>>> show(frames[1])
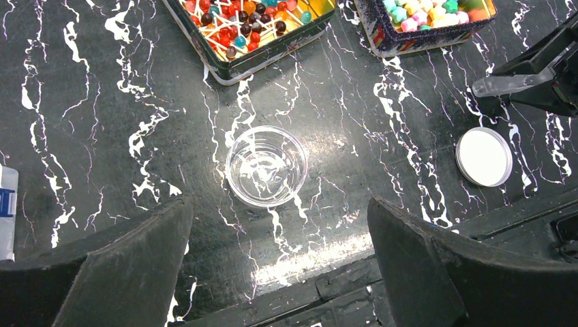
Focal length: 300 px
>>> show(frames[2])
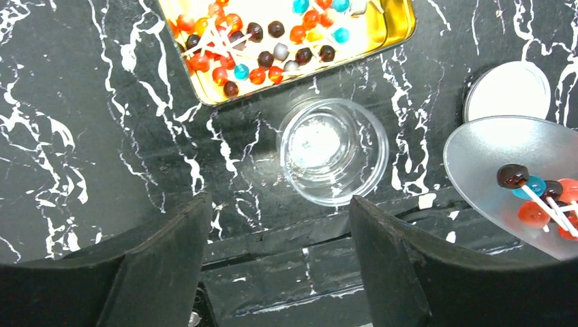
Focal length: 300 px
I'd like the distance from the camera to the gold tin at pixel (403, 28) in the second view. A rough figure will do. about 0.24 m
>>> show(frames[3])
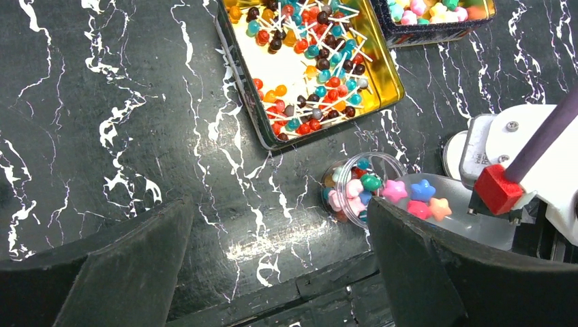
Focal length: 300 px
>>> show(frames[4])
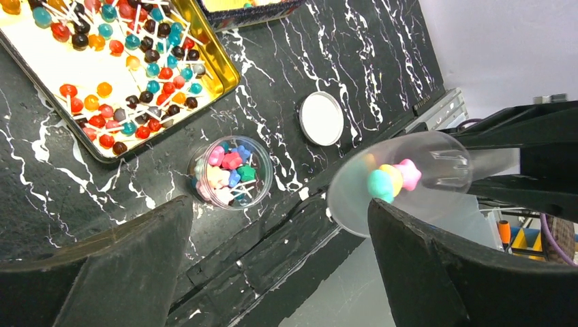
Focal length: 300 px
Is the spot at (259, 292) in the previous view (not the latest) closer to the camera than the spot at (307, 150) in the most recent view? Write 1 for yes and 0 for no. 1
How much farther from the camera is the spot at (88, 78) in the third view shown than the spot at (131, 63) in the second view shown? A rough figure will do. 0.05 m
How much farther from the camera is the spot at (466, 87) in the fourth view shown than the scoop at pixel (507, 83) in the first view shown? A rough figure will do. 0.30 m
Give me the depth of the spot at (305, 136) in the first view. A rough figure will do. about 0.38 m
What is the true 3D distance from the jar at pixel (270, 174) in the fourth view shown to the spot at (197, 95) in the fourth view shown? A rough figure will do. about 0.13 m
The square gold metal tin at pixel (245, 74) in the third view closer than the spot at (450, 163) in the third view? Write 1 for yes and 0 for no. 1
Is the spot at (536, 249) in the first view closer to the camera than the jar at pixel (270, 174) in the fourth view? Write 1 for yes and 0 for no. 0
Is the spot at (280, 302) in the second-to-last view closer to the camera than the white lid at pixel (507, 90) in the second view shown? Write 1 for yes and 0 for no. 0
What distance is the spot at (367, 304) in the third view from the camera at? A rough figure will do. about 0.36 m
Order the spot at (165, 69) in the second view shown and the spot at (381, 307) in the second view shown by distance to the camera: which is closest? the spot at (381, 307) in the second view shown
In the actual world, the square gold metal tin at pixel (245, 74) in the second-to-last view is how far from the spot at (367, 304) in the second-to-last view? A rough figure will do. about 0.31 m
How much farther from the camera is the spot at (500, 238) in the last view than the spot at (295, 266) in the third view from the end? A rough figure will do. 0.52 m
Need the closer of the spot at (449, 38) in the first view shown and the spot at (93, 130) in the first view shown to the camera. the spot at (93, 130) in the first view shown
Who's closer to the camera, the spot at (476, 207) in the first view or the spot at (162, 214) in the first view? the spot at (162, 214) in the first view
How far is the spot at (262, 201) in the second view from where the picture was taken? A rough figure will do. about 0.29 m
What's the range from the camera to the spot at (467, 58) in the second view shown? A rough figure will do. about 0.28 m
